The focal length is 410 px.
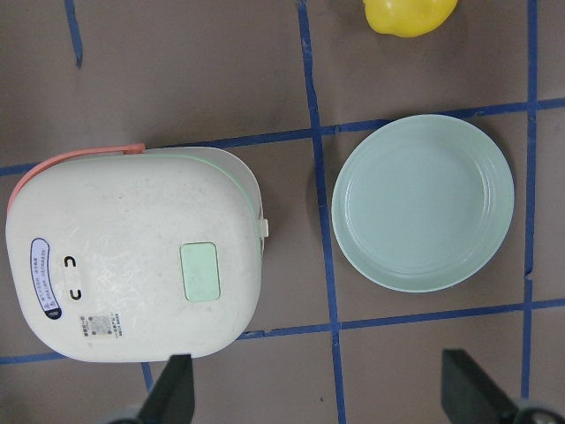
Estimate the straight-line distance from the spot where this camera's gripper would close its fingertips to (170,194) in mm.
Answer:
173

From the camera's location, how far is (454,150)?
0.453 meters

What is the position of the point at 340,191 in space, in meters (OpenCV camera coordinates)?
(0.062, -0.023, 0.454)

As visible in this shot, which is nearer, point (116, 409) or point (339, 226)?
point (339, 226)

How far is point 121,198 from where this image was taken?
0.948 feet

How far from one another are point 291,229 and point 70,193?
0.838ft

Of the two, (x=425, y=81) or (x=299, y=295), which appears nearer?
(x=425, y=81)

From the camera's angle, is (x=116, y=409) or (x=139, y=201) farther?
(x=116, y=409)

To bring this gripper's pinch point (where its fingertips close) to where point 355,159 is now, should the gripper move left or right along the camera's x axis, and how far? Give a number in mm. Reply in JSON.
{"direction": "right", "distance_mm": 66}

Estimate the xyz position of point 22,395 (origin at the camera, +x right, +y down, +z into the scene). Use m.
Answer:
(-0.345, 0.242, 0.537)

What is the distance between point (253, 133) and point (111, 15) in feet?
0.638

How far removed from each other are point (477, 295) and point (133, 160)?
424 mm

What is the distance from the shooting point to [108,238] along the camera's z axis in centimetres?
29.3

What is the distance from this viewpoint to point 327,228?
48.5 centimetres

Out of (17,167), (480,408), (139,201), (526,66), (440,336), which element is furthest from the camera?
(440,336)

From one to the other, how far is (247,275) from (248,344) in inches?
9.63

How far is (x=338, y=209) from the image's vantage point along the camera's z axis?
1.509ft

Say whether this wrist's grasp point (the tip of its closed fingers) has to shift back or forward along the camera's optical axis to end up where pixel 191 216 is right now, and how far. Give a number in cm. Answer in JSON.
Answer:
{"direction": "forward", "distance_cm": 13.1}

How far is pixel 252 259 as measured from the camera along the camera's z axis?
312mm

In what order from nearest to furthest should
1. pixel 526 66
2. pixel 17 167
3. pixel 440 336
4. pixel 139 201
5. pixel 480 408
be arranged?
pixel 480 408, pixel 139 201, pixel 526 66, pixel 17 167, pixel 440 336

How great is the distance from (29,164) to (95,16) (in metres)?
0.183

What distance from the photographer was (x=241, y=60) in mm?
444

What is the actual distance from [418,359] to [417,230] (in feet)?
0.573

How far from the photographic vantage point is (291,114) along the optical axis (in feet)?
1.497

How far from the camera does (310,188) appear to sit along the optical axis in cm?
47.4

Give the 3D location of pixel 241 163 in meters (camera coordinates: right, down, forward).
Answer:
(-0.044, -0.049, 0.419)

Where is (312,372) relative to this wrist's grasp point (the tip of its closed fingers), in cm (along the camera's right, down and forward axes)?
(2.4, 14.8, 36.8)
